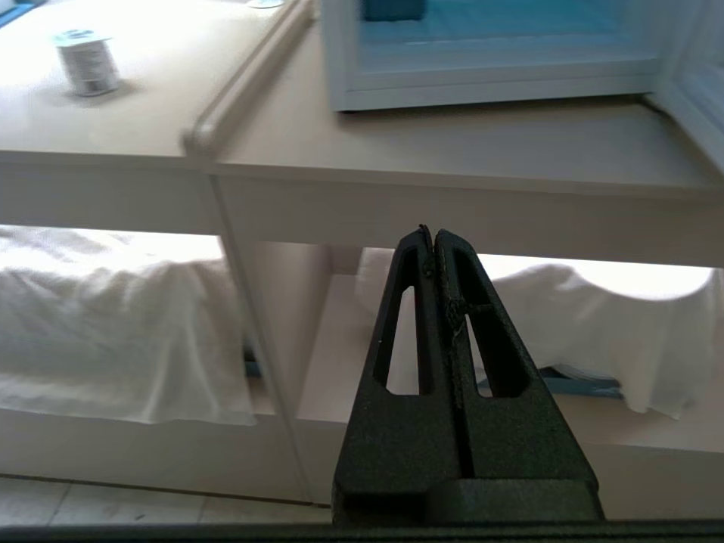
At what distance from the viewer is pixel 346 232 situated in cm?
52.5

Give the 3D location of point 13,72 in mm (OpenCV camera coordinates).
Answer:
(-443, -254, 657)

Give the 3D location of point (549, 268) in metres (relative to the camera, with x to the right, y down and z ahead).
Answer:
(0.273, -0.005, 0.702)

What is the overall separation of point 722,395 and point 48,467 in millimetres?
1386

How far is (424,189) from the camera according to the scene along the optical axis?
46.8cm

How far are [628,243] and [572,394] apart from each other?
444 mm

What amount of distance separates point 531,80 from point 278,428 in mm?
679

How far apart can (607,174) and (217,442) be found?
81.0 centimetres

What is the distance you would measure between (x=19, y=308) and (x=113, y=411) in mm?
238

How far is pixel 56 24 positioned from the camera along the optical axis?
799 mm

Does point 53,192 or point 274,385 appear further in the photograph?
point 274,385

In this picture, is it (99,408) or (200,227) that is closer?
(200,227)

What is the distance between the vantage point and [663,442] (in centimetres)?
78.2

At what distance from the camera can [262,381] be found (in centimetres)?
88.0

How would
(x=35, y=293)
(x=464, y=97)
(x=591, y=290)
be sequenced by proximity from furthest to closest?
(x=35, y=293)
(x=591, y=290)
(x=464, y=97)

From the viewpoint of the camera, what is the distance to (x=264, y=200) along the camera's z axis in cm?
51.0

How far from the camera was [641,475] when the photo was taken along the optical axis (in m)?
0.840

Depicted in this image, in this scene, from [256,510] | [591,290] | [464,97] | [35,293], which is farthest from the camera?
[256,510]

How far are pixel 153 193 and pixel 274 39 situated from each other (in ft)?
0.875

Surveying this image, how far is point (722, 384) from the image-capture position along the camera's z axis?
33.21 inches

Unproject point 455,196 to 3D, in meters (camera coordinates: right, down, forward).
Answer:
(0.090, -0.072, 0.469)

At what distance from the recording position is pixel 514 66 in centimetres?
49.6
